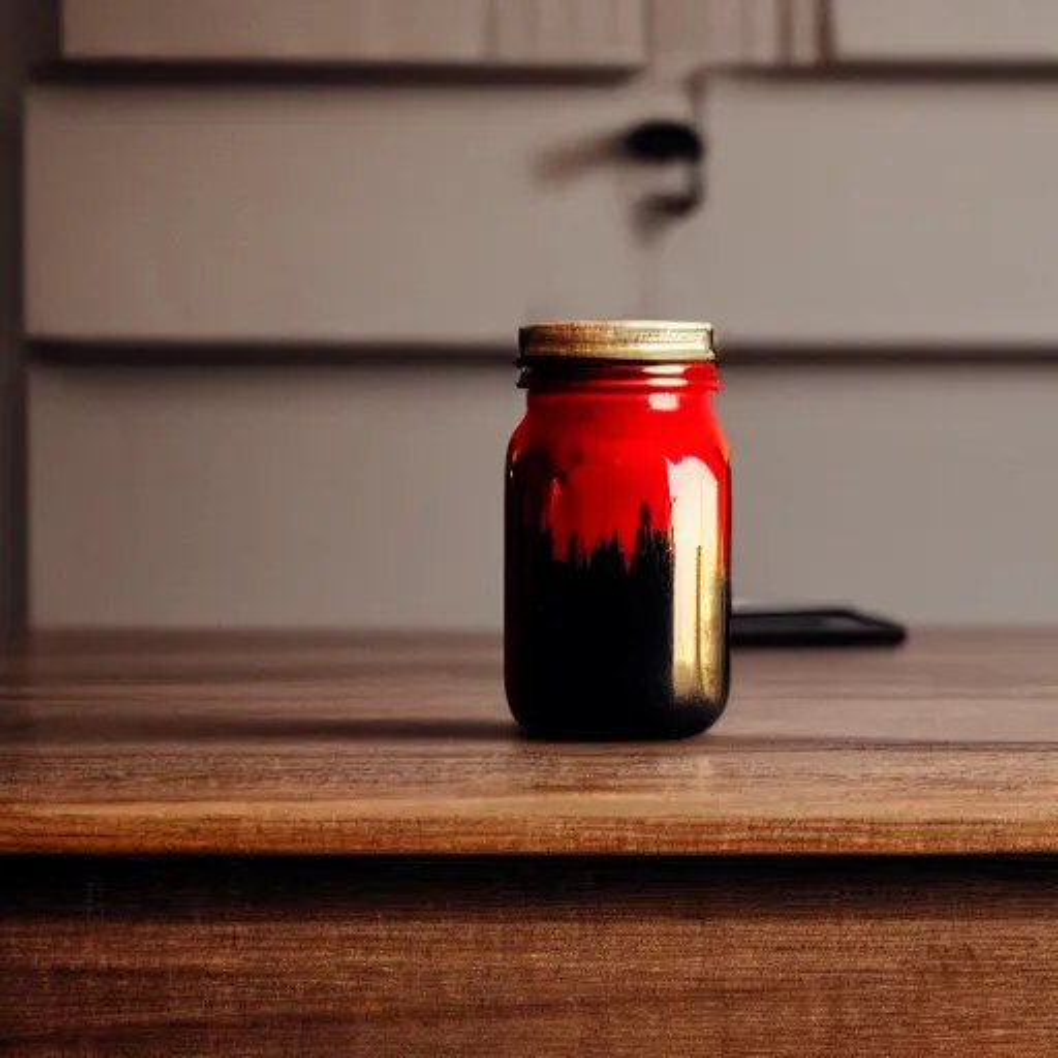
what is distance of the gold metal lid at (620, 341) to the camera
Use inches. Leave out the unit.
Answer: 30.8
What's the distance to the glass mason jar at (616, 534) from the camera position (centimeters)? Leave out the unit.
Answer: 79.3
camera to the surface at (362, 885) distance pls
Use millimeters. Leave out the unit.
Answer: 714
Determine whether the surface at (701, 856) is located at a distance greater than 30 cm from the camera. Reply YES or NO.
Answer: YES
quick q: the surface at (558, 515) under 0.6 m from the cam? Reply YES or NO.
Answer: NO
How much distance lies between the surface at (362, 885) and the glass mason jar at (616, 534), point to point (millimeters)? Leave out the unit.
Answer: 153
